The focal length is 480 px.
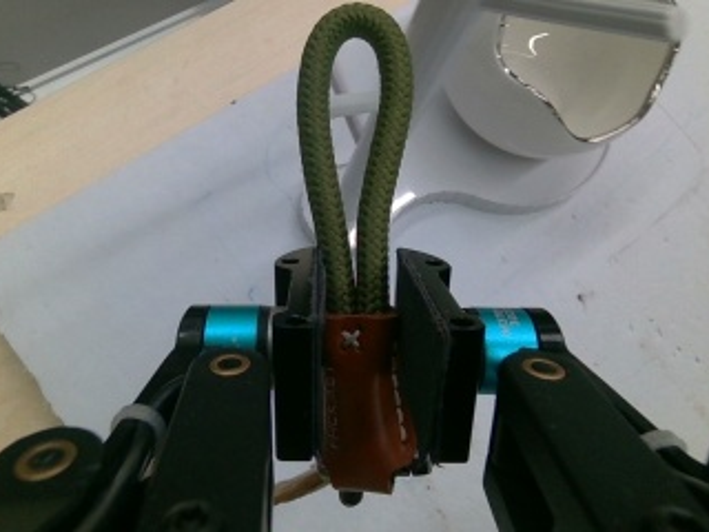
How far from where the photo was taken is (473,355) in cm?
7.6

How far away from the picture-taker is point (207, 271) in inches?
11.33

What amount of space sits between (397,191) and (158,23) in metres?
1.00

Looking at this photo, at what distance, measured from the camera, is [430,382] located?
3.08 inches

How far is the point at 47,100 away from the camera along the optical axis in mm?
316

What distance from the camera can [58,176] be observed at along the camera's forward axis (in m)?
0.30

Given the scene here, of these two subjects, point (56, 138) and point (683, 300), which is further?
point (683, 300)

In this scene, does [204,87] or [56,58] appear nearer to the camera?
[204,87]

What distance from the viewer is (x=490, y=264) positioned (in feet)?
1.07

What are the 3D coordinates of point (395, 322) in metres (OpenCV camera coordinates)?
(0.008, 0.011, 0.093)

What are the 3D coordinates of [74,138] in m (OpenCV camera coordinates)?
(-0.192, -0.087, 0.312)

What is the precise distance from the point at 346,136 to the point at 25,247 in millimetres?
211

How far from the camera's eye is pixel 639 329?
13.30 inches

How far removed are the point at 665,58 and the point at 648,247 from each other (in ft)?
0.41

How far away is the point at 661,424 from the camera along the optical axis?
32.3cm

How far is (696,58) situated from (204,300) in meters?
0.43

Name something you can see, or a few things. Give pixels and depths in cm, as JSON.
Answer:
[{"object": "key fob", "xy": [360, 400], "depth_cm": 8.6}]

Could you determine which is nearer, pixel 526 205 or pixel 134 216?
pixel 134 216
